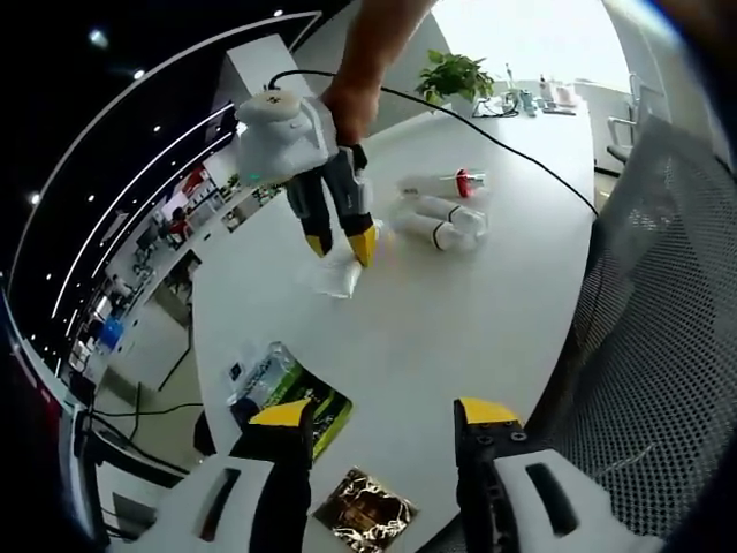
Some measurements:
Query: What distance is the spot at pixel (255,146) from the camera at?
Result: around 13.1 centimetres
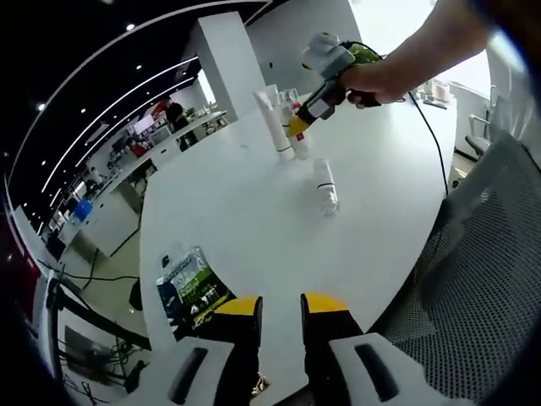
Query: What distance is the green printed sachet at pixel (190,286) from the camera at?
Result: around 23.5 centimetres
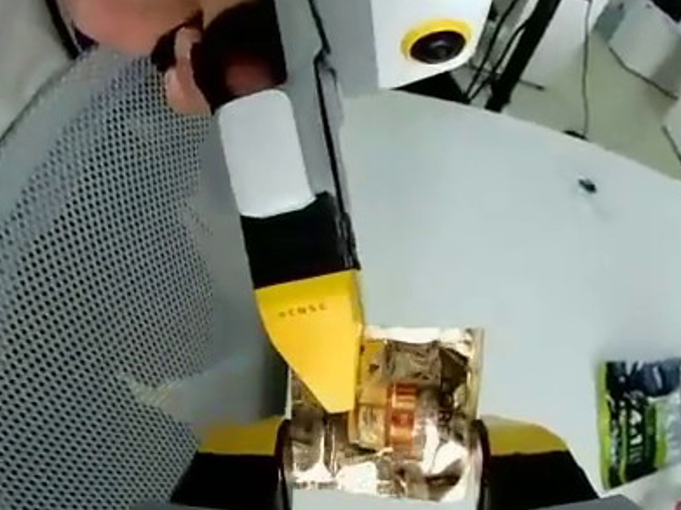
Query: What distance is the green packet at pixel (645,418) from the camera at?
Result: around 22.5 centimetres
